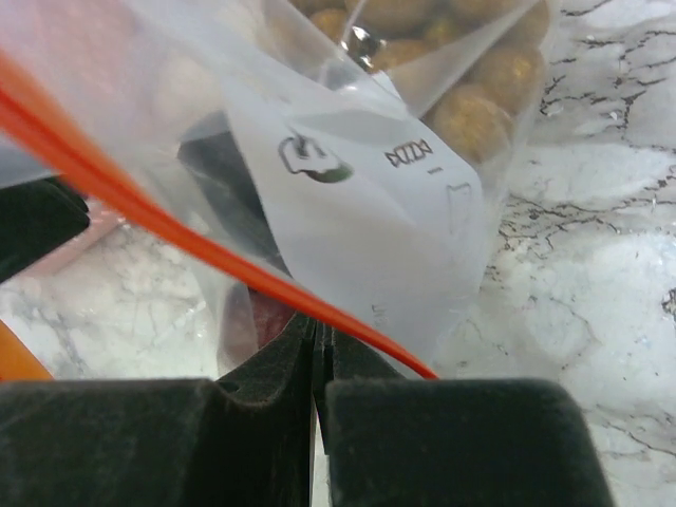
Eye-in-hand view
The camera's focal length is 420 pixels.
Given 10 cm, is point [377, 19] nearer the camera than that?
No.
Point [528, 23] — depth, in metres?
About 0.174 m.
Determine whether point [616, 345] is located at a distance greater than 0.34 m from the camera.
No.
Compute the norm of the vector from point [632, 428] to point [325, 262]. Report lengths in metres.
Around 0.133 m, point to point.
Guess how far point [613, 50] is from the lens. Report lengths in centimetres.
Point [613, 50] sits about 16.4 cm away.
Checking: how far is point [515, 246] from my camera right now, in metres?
Close to 0.178 m.
